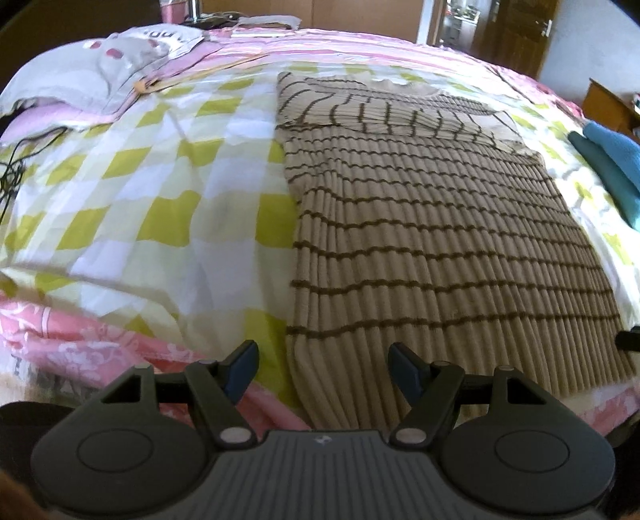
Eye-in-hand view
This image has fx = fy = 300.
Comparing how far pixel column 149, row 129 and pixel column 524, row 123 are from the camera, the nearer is pixel column 149, row 129.
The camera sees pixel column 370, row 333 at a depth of 17.2 centimetres.
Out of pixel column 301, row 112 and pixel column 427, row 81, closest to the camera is pixel column 301, row 112.
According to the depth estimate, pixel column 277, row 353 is 16.5 centimetres from the camera.
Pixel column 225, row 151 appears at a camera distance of 28.5 centimetres.
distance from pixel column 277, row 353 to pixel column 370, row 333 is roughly 5.5 centimetres
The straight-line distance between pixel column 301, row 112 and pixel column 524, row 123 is 47.9 centimetres.
